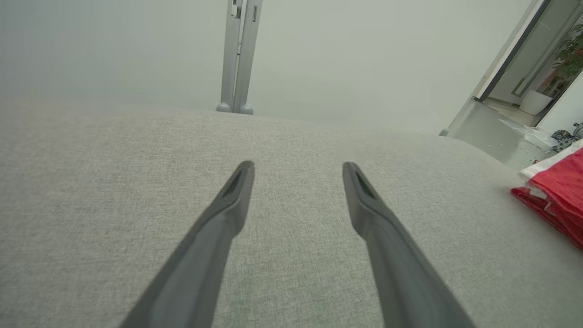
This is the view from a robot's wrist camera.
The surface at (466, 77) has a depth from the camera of 877 mm.
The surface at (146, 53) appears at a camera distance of 510 mm.
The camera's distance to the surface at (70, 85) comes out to 496 mm.
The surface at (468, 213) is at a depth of 266 mm.
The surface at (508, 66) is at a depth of 3366 mm.
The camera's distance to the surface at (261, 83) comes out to 637 mm.
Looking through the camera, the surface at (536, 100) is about 3394 mm away.
